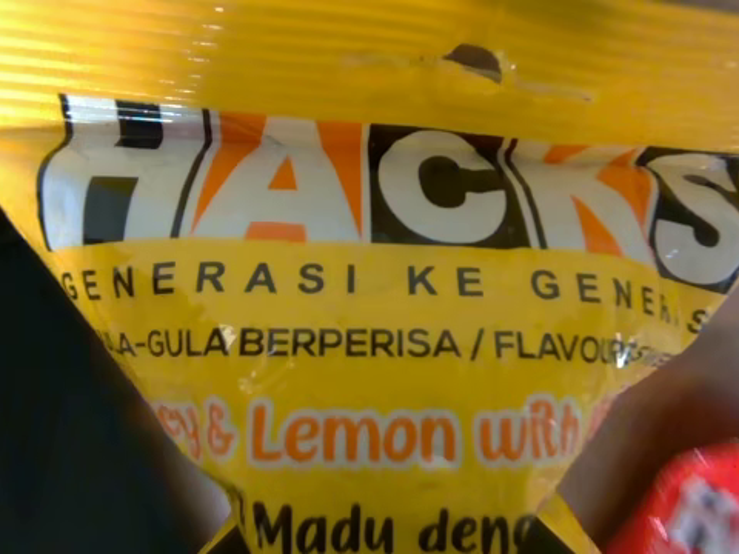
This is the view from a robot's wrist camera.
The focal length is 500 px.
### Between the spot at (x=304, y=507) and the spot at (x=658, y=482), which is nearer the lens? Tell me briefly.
The spot at (x=304, y=507).

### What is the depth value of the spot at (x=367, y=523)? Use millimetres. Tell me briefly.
55 millimetres or so.

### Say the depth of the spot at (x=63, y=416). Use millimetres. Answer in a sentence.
I'd say 179 millimetres.

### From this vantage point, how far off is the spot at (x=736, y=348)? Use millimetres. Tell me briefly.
Maybe 154 millimetres.

